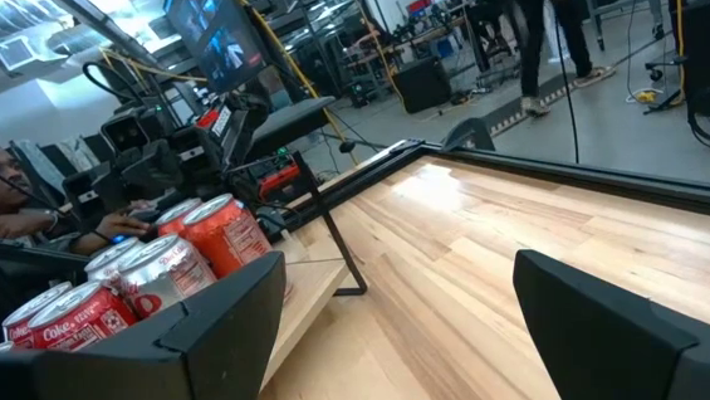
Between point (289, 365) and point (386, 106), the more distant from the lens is point (386, 106).
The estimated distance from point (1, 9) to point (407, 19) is 409 centimeters.
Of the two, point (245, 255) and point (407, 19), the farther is point (407, 19).
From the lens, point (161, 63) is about 458 centimeters away.
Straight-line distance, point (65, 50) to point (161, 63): 90 centimeters.
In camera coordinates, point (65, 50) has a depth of 429 centimeters.
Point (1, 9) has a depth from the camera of 391 centimeters.
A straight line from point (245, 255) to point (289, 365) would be 12 centimeters long.
